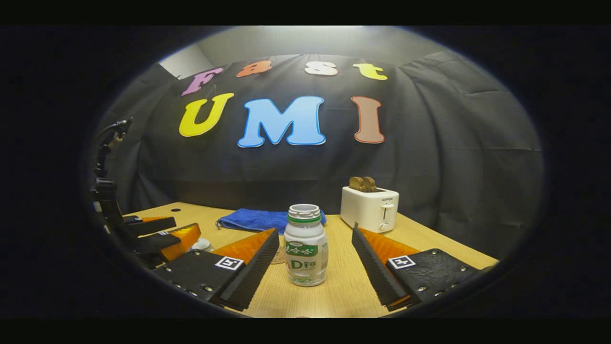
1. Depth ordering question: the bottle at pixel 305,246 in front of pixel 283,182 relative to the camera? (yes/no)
yes
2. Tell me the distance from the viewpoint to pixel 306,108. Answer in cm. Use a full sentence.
The scene depth at pixel 306,108 is 51.8 centimeters.
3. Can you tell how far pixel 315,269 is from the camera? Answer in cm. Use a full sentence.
The depth of pixel 315,269 is 17.5 centimeters.
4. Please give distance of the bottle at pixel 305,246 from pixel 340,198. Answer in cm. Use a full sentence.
The bottle at pixel 305,246 and pixel 340,198 sit about 42.4 centimeters from each other.
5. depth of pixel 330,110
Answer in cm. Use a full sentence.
Pixel 330,110 sits 51.6 centimeters from the camera.
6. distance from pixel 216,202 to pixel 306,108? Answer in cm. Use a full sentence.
The estimated distance from pixel 306,108 to pixel 216,202 is 63.3 centimeters.
